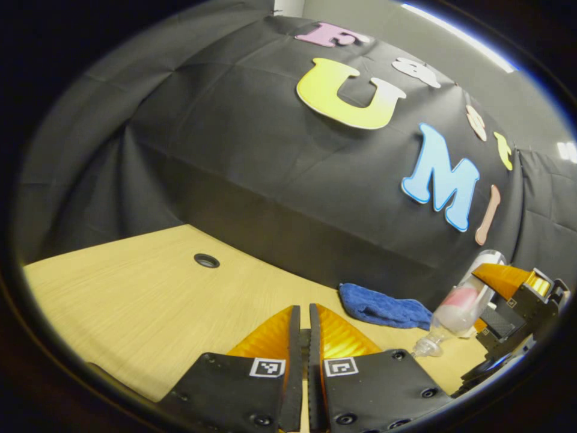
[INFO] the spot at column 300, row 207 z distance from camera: 50cm.
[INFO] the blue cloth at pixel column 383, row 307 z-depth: 42cm.
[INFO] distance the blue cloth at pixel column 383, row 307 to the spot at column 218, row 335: 43cm.
